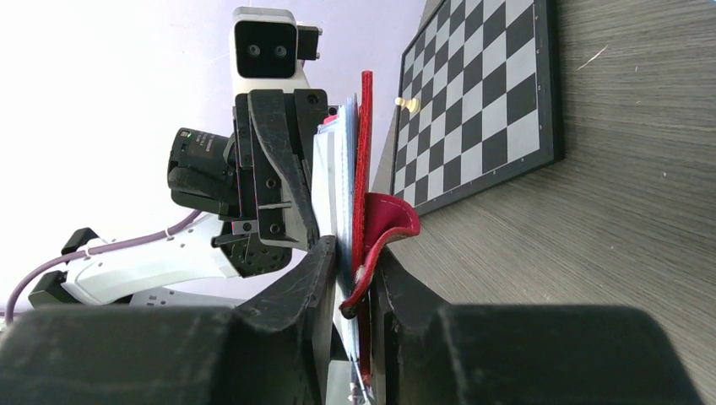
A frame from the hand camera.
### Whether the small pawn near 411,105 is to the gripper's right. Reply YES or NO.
YES

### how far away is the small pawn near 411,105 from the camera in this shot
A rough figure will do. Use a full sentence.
The small pawn near 411,105 appears at a camera distance of 53 centimetres.

